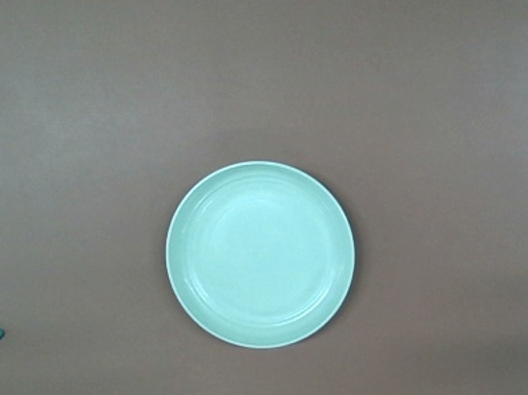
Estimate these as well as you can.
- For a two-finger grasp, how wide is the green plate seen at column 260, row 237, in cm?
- The green plate seen at column 260, row 237 is roughly 19.8cm across.
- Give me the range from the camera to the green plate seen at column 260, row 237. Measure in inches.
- The z-distance from the camera to the green plate seen at column 260, row 237 is 21.9in.
